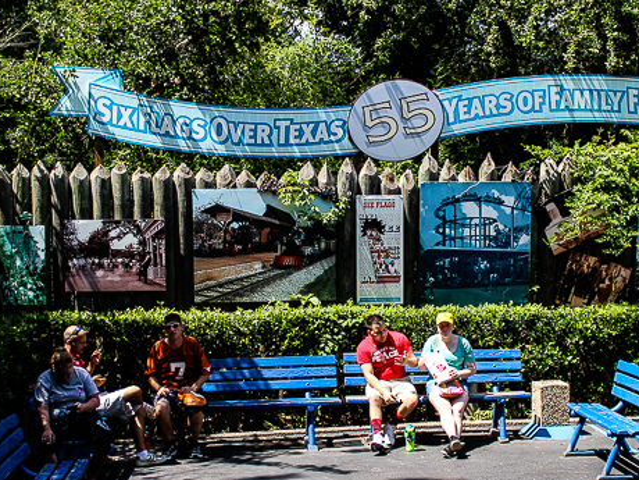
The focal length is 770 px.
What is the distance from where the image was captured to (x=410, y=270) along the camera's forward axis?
9.09m

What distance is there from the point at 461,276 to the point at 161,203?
3.57 meters

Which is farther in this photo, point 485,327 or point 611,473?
point 485,327

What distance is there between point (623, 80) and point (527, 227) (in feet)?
7.86

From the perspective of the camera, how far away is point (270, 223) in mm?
9018

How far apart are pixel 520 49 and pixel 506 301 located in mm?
10263

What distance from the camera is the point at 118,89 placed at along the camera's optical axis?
948 centimetres

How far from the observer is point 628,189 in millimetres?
8751

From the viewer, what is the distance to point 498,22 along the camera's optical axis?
677 inches

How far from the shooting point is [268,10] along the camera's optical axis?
46.4 feet

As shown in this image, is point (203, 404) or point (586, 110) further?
point (586, 110)

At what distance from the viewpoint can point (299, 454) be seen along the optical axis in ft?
24.6

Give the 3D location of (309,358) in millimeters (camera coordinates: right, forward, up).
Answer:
(-108, 8239, -1259)

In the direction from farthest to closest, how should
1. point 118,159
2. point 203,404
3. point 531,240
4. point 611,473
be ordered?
point 118,159 → point 531,240 → point 203,404 → point 611,473

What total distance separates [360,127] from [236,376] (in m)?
3.31

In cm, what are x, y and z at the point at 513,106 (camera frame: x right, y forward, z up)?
(239, 943, 165)

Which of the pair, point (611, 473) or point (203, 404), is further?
point (203, 404)

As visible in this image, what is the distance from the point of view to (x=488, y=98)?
9.43m

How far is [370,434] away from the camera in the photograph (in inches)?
315

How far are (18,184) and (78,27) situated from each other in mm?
4970

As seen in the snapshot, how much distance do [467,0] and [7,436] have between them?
15.9m

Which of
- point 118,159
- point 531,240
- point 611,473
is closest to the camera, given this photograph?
point 611,473

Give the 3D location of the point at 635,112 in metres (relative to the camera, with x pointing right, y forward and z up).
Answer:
(4.02, 9.60, 1.63)
